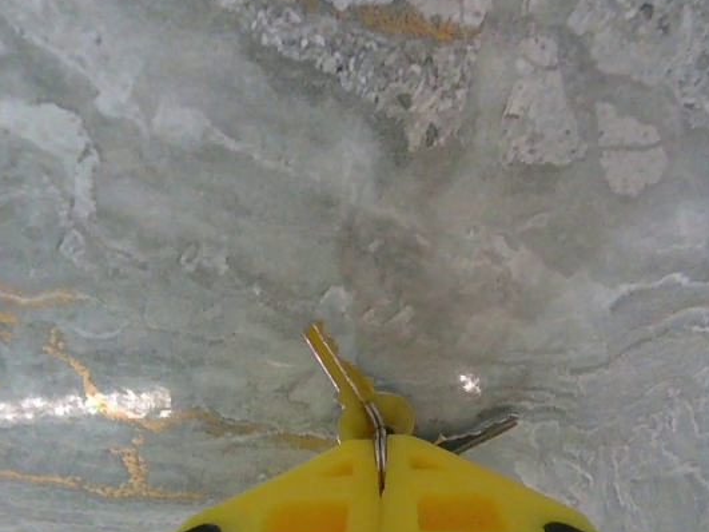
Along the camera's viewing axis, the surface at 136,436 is 9.2 cm out.
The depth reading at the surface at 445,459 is 8.0 cm.
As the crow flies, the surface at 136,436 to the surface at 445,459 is 5.4 cm.
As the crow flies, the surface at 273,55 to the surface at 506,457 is 8.3 cm.
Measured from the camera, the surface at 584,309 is 9.3 cm away.
